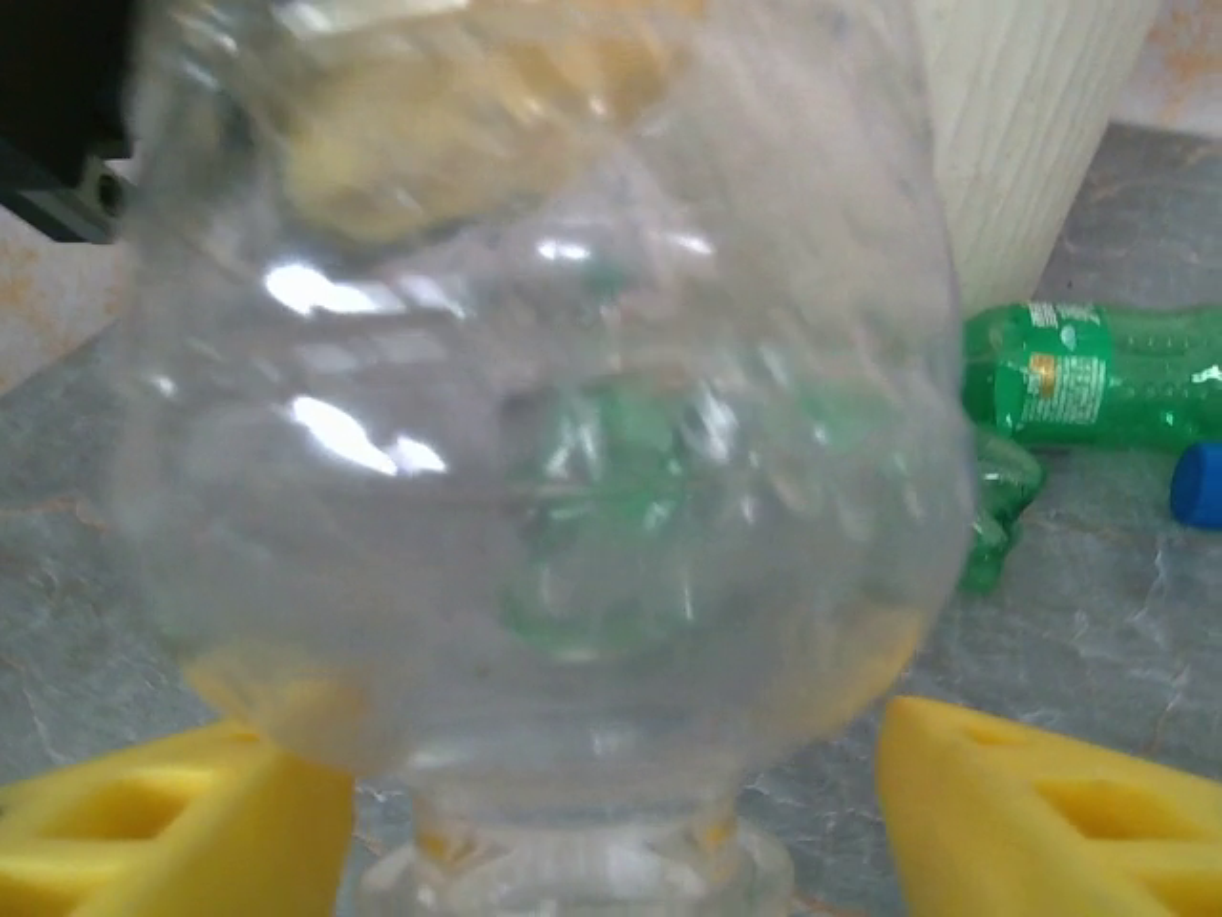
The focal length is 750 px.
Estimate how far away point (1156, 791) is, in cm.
6.8
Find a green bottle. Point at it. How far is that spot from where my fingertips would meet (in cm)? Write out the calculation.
Where the fingertips would meet: at (621, 733), depth ≈ 9.3 cm
Green bottle: at (1117, 377), depth ≈ 28.6 cm
Forward = object depth − fingertip depth = 28.6 − 9.3 = 19.3 cm
Right of the fingertips ≈ 19.3 cm
Down from the fingertips ≈ -6.4 cm
Straight-line distance = √(forward² + right² + down²) = √(19.3² + 19.3² + (-6.4)²) = 28.0 cm
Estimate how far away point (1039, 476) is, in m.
0.26
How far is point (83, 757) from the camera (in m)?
0.30
